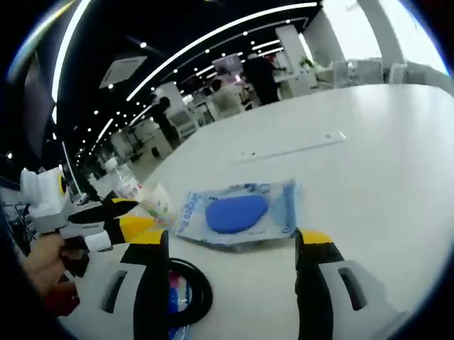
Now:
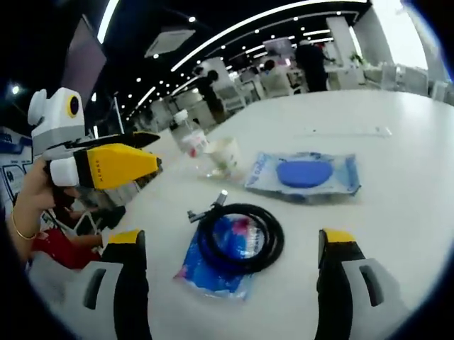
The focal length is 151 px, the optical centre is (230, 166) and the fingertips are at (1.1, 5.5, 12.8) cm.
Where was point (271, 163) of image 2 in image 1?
[201, 204]
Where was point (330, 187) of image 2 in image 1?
[260, 232]
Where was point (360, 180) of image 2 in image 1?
[297, 220]
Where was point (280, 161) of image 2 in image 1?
[211, 201]
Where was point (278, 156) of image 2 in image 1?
[209, 194]
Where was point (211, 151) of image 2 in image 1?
[141, 199]
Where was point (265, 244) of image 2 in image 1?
[192, 299]
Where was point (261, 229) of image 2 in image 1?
[188, 283]
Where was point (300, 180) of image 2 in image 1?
[228, 224]
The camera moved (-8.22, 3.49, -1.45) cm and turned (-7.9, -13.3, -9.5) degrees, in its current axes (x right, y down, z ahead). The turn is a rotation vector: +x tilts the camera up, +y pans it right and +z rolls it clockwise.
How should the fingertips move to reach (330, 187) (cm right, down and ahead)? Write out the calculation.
Match in image 1: (260, 232)
Lens distortion: too large to triangulate
Depth: about 18.9 cm
Right of the camera: about 15.1 cm
Down from the camera: about 3.1 cm
Offset = (right, down, depth) - fingertips = (15.1, 3.1, 18.9) - (1.1, 5.5, 12.8) = (14.0, -2.4, 6.1) cm
Between the fingers? no
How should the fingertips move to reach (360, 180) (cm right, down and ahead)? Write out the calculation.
Match in image 1: (297, 220)
Lens distortion: large, but it has little effect on this depth
Without the rotation = (297, 220) rotated by (7.9, 13.3, 9.5) degrees = (330, 217)
Parallax in y = 217 - 180 = 37 px
Pixels from centre = 217 - 166 = 51 px
Depth = (focal length * move down - pixels from centre * move ahead) / parallax = (151 * 3.49 - 51 * (-1.45)) / 37 = (526.99 - (-73.95)) / 37 = 600.94 / 37 = 16.2 cm
Right of the camera: about 19.3 cm
Down from the camera: about 2.1 cm
Offset = (right, down, depth) - fingertips = (19.3, 2.1, 16.2) - (1.1, 5.5, 12.8) = (18.2, -3.4, 3.4) cm
Between the fingers? no
